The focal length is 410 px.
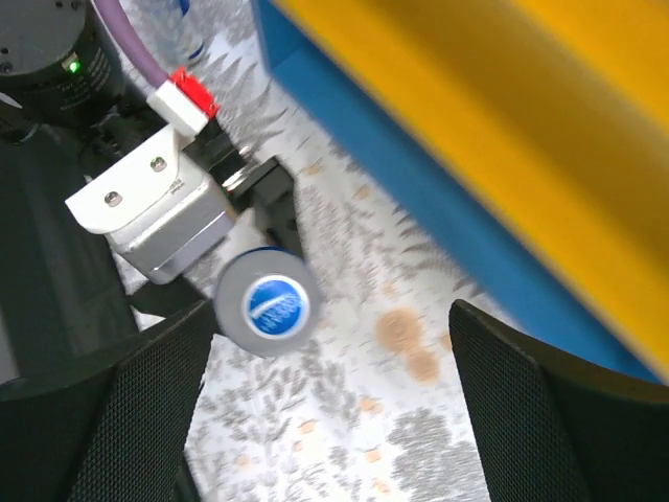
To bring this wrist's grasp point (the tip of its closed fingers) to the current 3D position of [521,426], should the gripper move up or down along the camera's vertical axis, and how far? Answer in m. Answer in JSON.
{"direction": "down", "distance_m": 0.019}

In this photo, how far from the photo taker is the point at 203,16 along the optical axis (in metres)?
0.497

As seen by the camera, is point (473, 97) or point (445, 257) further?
point (445, 257)

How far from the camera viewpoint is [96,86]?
0.563ft

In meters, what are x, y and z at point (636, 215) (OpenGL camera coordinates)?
(0.222, 0.029, -0.300)

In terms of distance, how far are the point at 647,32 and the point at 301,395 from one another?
0.365m

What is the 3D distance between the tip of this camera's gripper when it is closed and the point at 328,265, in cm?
28.3

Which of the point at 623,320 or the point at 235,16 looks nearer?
the point at 623,320

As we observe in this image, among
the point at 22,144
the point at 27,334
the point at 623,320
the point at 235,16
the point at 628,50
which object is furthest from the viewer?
the point at 235,16

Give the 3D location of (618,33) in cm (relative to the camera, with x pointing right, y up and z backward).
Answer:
(12.4, 9.7, -17.8)

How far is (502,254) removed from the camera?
1.408 feet

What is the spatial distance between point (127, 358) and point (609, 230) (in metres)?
0.325

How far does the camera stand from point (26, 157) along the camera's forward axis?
449 mm

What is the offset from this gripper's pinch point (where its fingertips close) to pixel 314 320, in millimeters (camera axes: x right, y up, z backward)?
(-8, -11, -40)

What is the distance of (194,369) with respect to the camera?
0.415ft

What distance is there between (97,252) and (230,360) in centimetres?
18.2

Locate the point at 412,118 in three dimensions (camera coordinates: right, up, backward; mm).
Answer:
(59, 105, -313)

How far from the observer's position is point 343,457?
0.390m

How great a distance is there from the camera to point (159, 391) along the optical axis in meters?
0.102

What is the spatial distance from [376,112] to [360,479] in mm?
382

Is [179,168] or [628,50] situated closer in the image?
[179,168]

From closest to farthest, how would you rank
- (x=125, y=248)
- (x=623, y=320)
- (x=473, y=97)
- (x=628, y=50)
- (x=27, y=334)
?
(x=125, y=248) → (x=628, y=50) → (x=623, y=320) → (x=473, y=97) → (x=27, y=334)

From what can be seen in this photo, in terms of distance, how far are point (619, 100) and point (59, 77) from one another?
0.749 feet

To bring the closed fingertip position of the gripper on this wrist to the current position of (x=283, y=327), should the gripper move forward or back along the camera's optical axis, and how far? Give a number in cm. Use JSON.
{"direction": "forward", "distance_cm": 3.0}

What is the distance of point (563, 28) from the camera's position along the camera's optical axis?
17.7cm

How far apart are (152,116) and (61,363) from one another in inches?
12.11

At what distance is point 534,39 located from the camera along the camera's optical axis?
18.6cm
